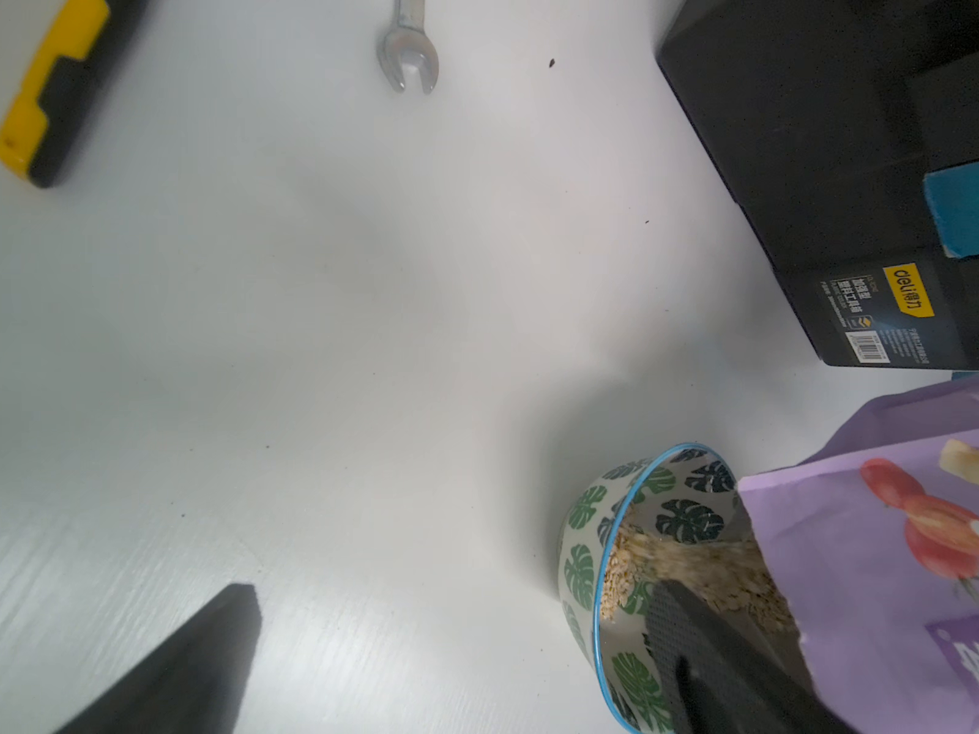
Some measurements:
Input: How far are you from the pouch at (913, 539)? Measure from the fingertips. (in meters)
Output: 0.161 metres
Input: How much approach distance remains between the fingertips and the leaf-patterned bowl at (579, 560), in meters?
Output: 0.065 metres
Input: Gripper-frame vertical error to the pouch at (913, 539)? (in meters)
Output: 0.023 metres down
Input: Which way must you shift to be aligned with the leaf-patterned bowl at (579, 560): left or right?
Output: Right
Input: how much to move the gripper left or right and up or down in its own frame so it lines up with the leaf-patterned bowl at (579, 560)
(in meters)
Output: 0.058 metres to the right and 0.069 metres down
